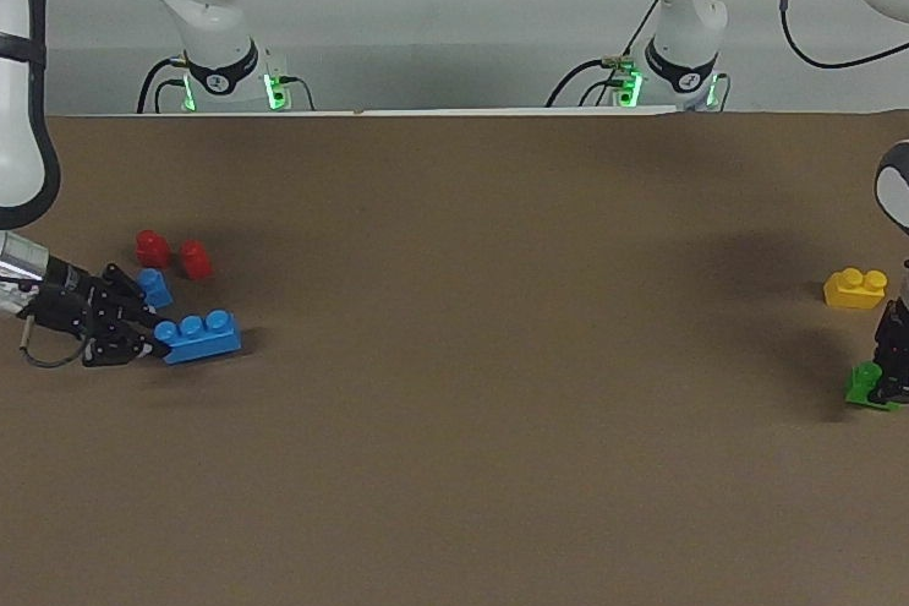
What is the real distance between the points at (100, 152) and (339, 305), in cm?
48.5
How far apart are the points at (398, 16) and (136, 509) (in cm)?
132.8
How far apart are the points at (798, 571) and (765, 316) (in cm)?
33.0
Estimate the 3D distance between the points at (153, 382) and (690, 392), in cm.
68.6
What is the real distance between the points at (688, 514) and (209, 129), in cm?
91.1
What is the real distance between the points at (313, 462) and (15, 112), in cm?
49.2
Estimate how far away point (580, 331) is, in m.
1.011
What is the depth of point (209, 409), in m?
0.937
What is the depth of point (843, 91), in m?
2.091
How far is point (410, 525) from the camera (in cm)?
86.1
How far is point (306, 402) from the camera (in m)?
0.946
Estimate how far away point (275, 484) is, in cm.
88.4
